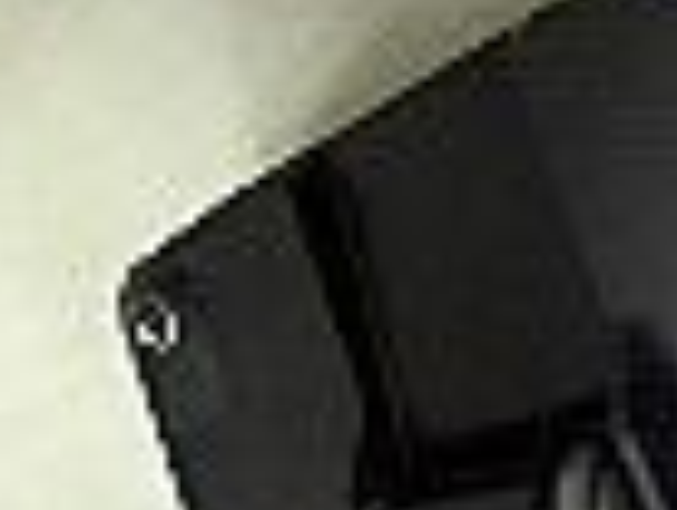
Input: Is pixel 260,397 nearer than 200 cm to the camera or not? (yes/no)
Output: yes
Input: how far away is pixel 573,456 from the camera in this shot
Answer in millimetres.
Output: That's 454 mm.
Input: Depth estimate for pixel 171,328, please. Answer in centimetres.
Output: Estimated at 71.3 cm.
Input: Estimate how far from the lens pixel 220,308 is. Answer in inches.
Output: Maybe 27.2 in.
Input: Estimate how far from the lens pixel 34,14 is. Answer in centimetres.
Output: The depth is 116.4 cm.
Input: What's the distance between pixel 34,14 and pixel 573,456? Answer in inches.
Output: 37.7 in or so.
